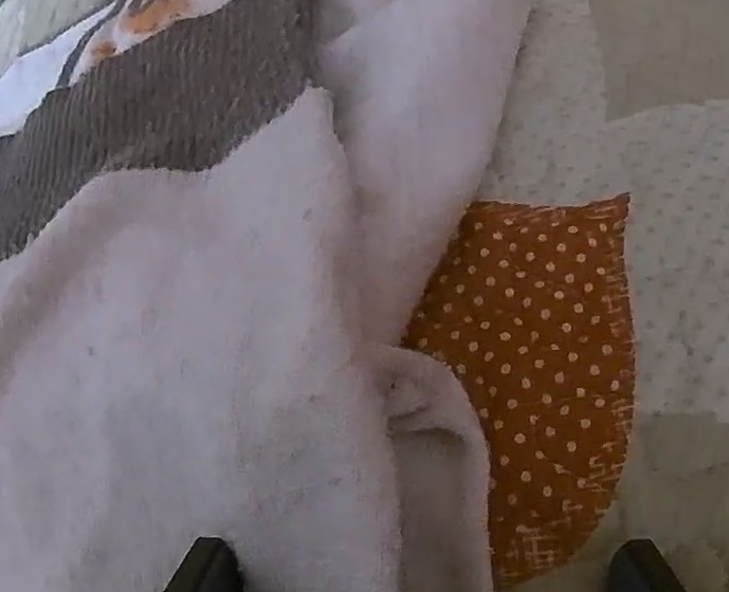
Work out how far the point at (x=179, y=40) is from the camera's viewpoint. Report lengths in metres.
0.203 metres
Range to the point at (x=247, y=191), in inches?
5.9 inches
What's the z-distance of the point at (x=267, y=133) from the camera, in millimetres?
157 millimetres
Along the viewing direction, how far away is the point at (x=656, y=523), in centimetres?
10.9 centimetres
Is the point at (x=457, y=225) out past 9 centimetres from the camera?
yes
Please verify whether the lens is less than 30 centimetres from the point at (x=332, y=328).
yes
